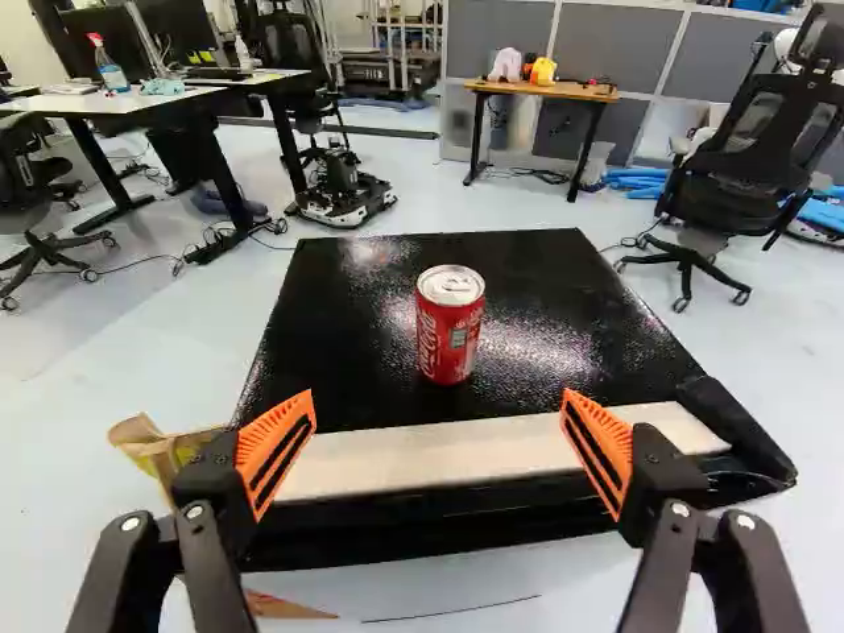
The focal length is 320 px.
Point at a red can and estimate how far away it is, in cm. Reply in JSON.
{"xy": [450, 290], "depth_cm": 25.5}
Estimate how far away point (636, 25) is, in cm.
211.5
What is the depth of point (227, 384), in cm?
126.1
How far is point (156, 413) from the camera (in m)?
1.161
